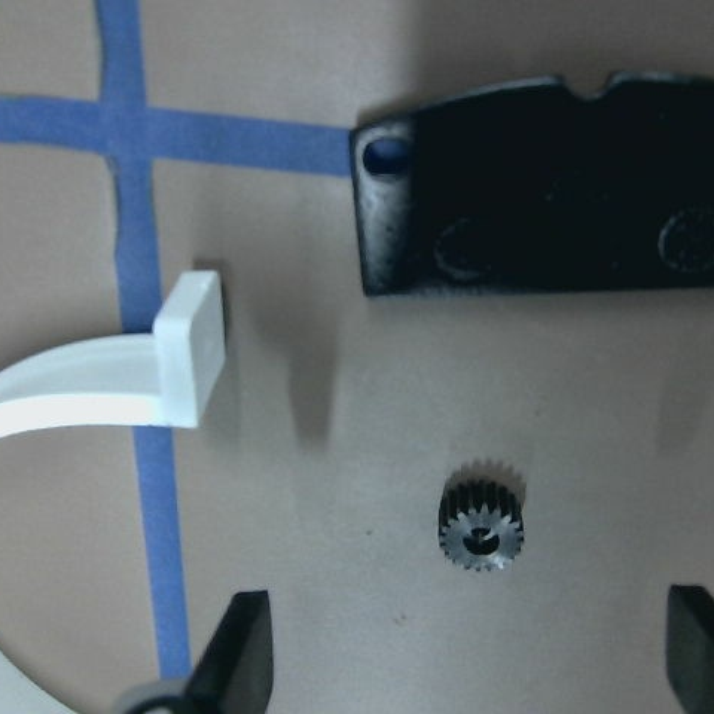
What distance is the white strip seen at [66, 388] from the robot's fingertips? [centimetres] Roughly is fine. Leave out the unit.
10

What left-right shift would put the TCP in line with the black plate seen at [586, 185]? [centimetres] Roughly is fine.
2 to the right

